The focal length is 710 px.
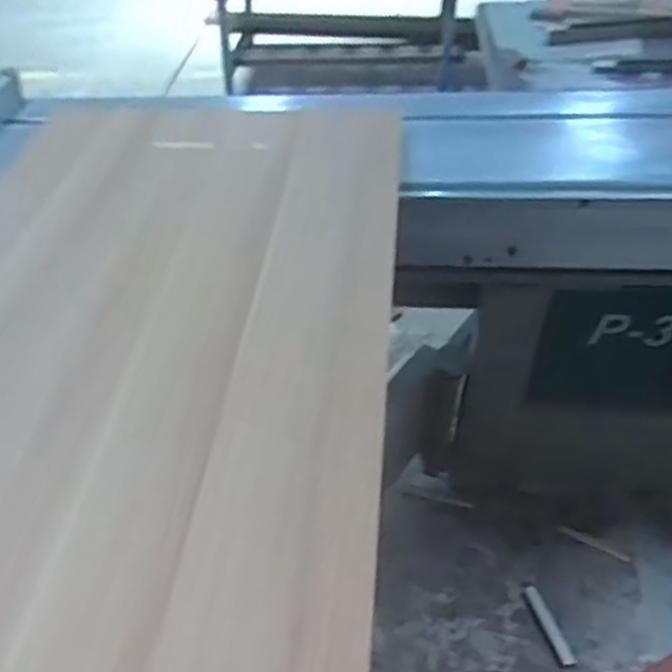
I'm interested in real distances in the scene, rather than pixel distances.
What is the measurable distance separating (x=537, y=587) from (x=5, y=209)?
1.388 metres

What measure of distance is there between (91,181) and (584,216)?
0.886 metres

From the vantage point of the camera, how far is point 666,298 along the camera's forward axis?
1421 millimetres

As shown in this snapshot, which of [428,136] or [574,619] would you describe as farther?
[574,619]

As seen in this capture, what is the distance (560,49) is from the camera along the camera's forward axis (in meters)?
1.767

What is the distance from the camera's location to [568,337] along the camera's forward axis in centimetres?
150.5

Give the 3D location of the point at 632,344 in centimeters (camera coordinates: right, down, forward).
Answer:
(59.2, 2.8, 150.4)

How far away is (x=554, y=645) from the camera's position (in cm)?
151.1

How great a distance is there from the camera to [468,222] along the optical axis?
1.314 metres

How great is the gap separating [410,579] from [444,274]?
2.369ft

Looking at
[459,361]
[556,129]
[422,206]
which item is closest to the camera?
[422,206]

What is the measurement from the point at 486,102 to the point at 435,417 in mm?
691

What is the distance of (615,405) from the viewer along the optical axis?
161.4 cm

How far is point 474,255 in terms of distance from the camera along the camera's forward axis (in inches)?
53.16

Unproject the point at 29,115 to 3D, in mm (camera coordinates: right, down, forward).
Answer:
(-664, -465, 1561)

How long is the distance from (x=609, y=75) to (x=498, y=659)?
1.261m

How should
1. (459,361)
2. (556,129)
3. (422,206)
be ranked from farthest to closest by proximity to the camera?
(459,361), (556,129), (422,206)

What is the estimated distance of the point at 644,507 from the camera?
1739 millimetres

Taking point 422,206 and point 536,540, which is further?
point 536,540

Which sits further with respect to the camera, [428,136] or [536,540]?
[536,540]

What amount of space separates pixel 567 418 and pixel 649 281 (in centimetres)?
39.0

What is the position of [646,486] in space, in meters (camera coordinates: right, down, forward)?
(0.743, 0.373, 1.747)

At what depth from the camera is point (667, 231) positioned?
131.8 cm
